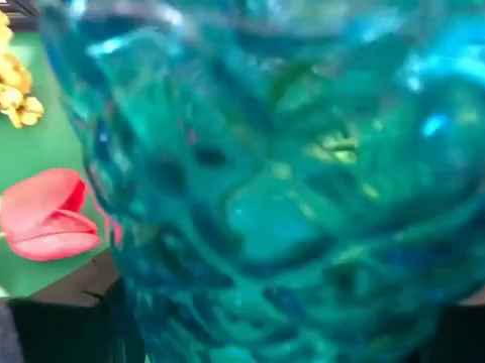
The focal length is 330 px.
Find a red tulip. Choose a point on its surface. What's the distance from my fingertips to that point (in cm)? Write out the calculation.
Where the fingertips would meet: pixel (238, 235), depth ≈ 10.9 cm
Red tulip: pixel (51, 233), depth ≈ 16.8 cm
Ahead = object depth - fingertip depth = 16.8 - 10.9 = 5.9 cm
Right of the fingertips ≈ -9.1 cm
Down from the fingertips ≈ 0.9 cm
Total distance = √(ahead² + right² + down²) = √(5.9² + (-9.1)² + 0.9²) = 10.9 cm
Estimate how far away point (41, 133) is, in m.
0.270
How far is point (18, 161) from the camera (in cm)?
24.2
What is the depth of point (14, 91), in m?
0.297
